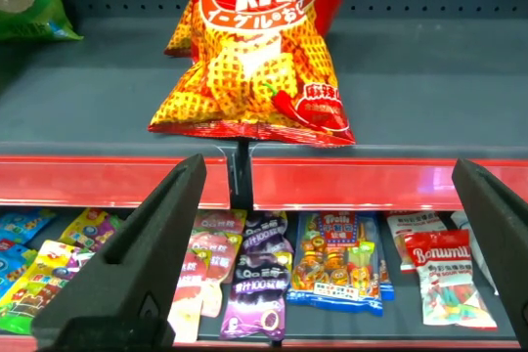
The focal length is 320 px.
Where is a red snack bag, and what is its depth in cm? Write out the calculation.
Location: (439, 250)
Edges: (438, 231), (460, 325)
Size in pixels = √((460 − 438)² + (325 − 231)²) = 97 px
Physical size ≈ 17.5 cm
Distance = focal length × physical size ÷ size in pixels = 320 × 17.5 ÷ 97 = 57.7 cm
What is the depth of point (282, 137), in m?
0.224
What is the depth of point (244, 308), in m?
0.552
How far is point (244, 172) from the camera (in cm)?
23.2
